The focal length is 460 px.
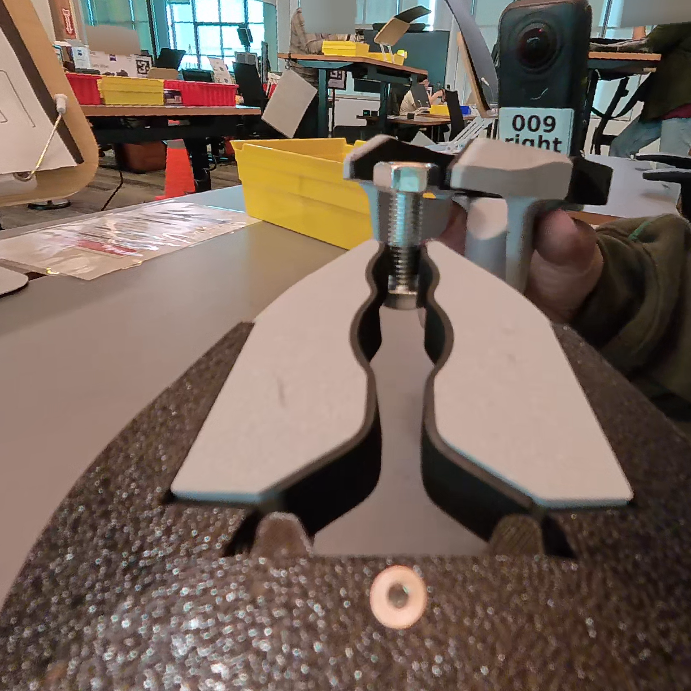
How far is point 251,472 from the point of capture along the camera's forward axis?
71mm

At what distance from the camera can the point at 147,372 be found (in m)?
0.314

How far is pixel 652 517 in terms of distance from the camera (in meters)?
0.059

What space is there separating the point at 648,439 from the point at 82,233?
0.630 metres

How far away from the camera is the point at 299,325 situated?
0.314 ft

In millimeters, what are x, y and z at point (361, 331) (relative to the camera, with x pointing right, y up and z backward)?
(4, 4, -97)

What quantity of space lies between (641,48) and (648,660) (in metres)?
3.228

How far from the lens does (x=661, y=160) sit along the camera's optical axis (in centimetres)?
117.5

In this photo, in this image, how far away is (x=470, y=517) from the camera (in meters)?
0.074

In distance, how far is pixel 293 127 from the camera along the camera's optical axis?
11.215ft

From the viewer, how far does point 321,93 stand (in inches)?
128.53

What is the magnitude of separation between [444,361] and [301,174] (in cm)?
50.1

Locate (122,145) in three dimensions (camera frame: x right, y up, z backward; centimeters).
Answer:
(-212.2, 198.0, -450.8)

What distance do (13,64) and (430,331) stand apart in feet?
1.425

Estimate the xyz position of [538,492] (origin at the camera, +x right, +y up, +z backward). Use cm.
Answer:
(2.7, -2.0, -6.3)

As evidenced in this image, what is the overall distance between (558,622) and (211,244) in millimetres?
544

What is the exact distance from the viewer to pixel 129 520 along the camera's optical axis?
0.068 metres
